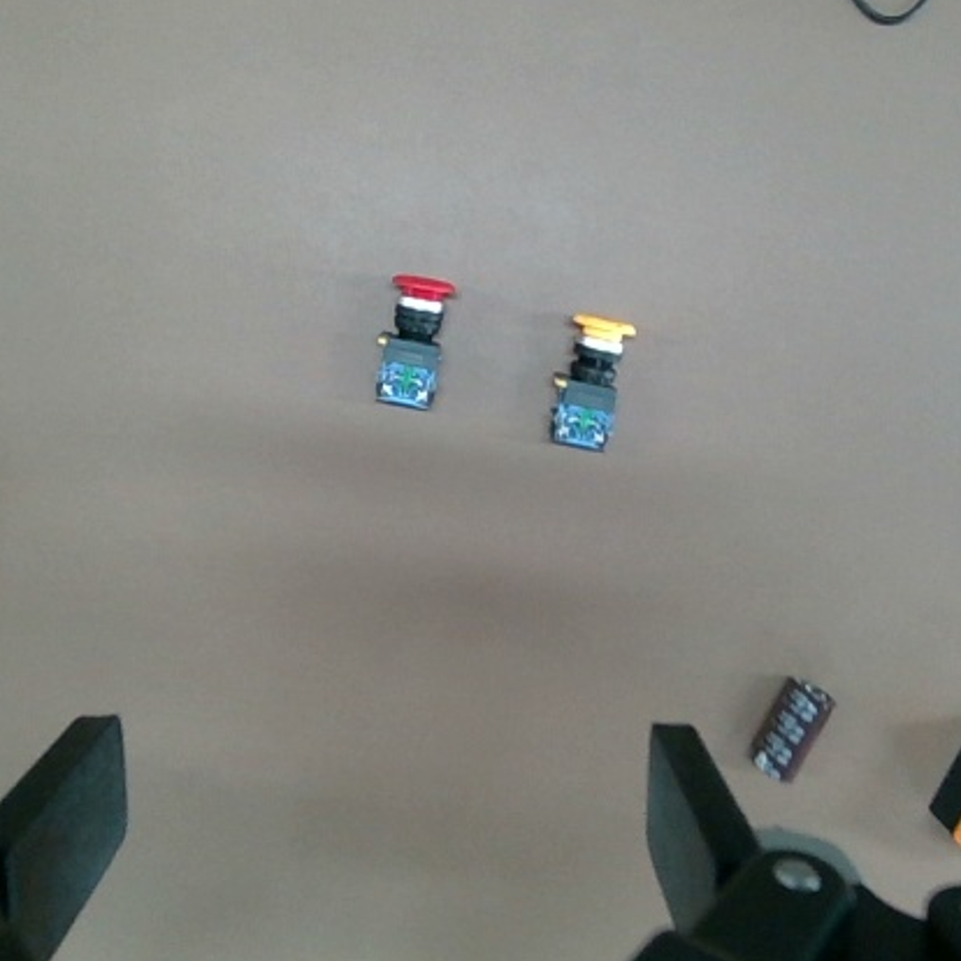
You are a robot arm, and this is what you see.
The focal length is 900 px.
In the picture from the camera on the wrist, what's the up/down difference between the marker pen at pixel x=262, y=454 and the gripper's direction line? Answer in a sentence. I don't see the marker pen anywhere in the frame.
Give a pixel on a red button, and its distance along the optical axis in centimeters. x=416, y=337, 55.2 centimetres
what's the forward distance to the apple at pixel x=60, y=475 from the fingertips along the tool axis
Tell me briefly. I don't see an apple.
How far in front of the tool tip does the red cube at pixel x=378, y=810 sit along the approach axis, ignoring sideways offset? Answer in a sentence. I'd need a view that shows the red cube, and this one doesn't.
